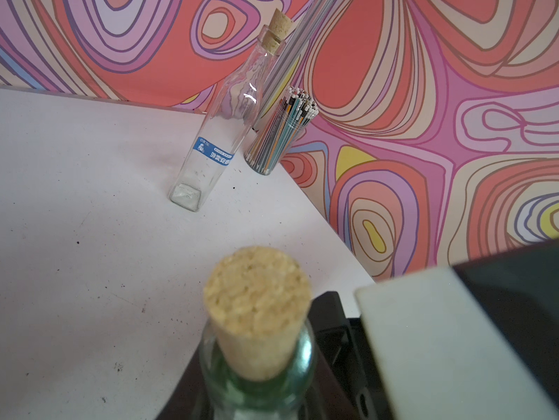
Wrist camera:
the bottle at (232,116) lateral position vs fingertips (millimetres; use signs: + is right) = -26
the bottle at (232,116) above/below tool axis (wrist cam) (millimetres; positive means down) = -50
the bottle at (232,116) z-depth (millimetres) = 287
